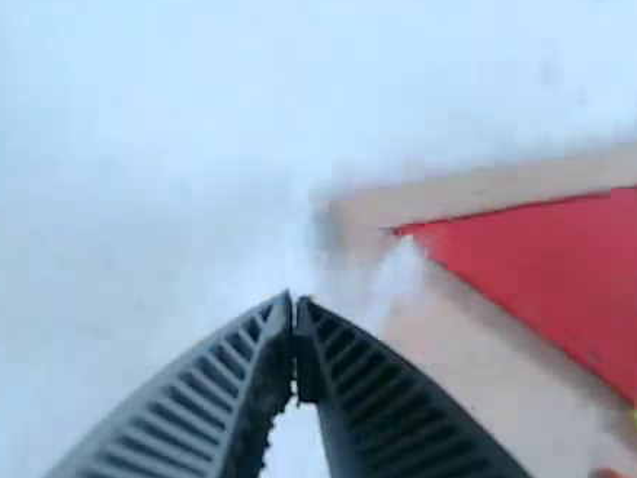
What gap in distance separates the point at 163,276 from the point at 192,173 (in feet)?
0.089

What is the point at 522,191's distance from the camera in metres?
0.161

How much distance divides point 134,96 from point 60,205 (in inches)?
1.32

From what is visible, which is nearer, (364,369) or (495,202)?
(364,369)

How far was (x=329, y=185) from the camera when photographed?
0.548 ft

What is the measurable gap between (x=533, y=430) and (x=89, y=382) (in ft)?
0.366

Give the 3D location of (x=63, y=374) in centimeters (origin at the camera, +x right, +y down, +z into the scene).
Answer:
(-6.4, 3.4, 16.9)

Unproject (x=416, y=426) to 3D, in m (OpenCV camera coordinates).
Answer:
(0.014, 0.026, 0.095)

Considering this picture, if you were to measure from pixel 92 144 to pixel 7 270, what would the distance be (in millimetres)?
38

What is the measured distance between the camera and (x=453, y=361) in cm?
16.6

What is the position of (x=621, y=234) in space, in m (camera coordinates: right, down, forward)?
(0.074, -0.001, 0.159)

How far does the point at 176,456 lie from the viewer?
0.292ft

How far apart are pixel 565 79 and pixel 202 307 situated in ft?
0.358

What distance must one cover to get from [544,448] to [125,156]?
128mm

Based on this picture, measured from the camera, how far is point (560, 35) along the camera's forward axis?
0.165 metres

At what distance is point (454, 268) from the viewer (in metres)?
0.161

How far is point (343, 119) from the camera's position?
0.547 ft

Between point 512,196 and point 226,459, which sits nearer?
point 226,459

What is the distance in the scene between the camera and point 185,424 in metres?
0.094

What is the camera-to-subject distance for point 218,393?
100mm
